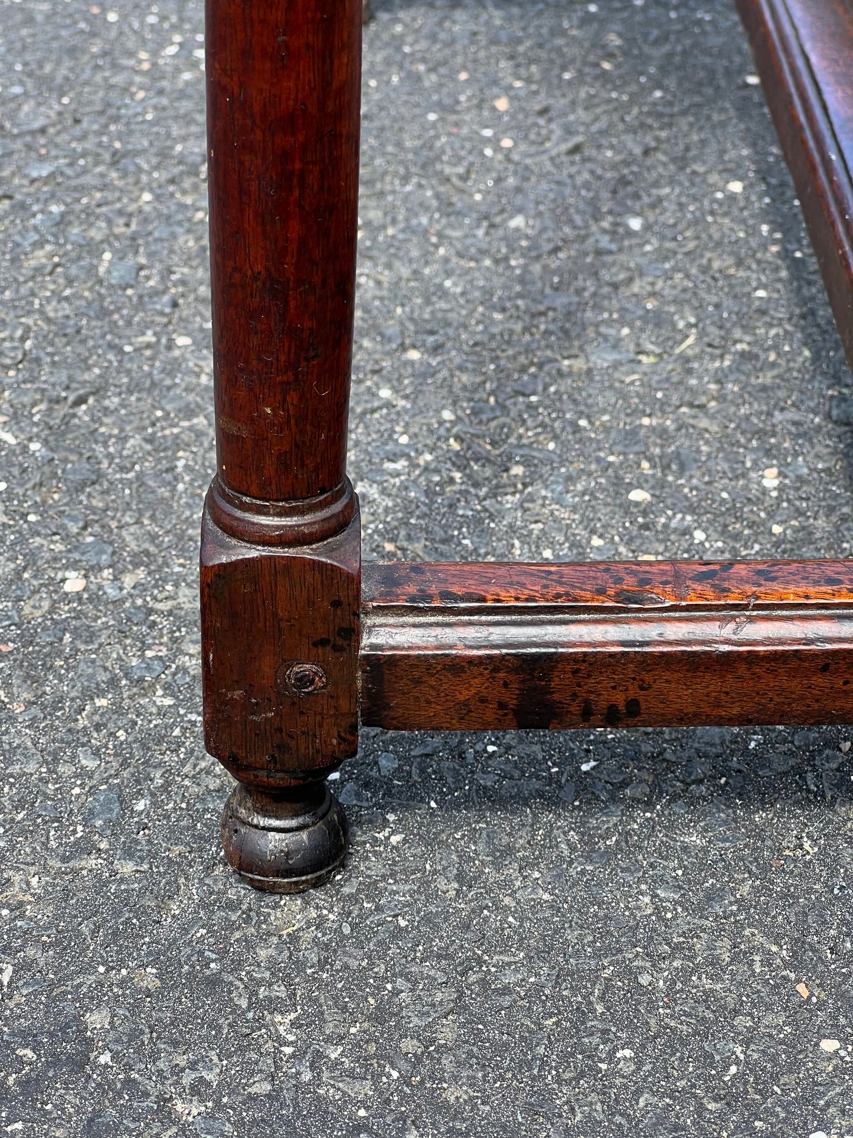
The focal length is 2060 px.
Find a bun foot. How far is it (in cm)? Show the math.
Pixel: (284, 837)
Opposite edges: (222, 835), (347, 838)
Span in pixels = √((347 - 222)² + (838 - 835)²) = 125 px
Real span ≈ 4.2 cm
Depth = focal length · real span / span in pixels = 2060 · 4.2 / 125 = 69.2 cm
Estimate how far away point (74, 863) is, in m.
0.705
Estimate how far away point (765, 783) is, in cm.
74.5
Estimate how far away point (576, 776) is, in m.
0.744
